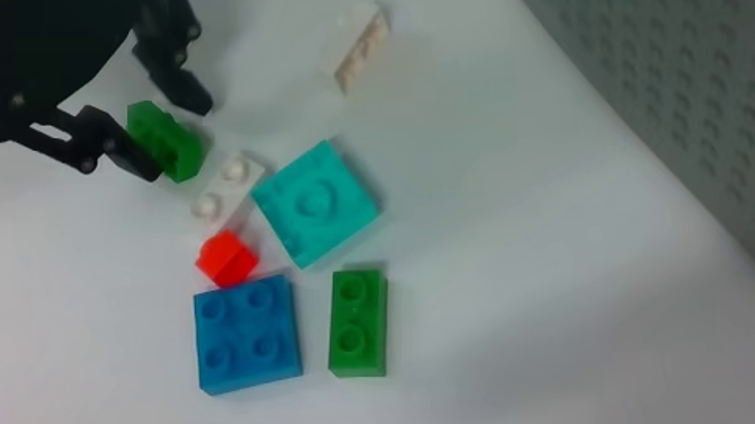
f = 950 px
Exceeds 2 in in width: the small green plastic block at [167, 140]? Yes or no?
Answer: no
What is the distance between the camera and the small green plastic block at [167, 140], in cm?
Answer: About 33.6 cm.
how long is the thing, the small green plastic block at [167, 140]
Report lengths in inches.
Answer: close to 1.4 in
